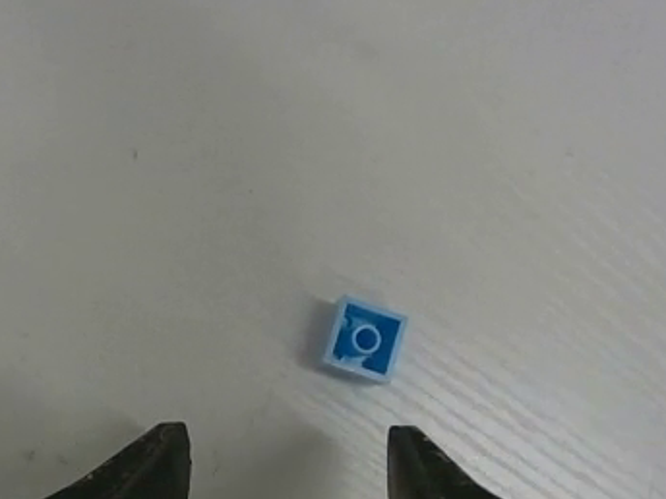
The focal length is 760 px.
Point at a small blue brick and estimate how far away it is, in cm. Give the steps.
Position in the image: (364, 343)
Endpoints: (355, 375), (374, 306)
Size in the image = √((374 - 355)² + (375 - 306)²) = 72 px
Physical size ≈ 1.6 cm
Distance from the camera = focal length × physical size / size in the image = 760 × 1.6 / 72 = 16.9 cm
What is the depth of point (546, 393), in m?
0.19
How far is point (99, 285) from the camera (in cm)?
16.8
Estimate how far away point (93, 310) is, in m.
0.17
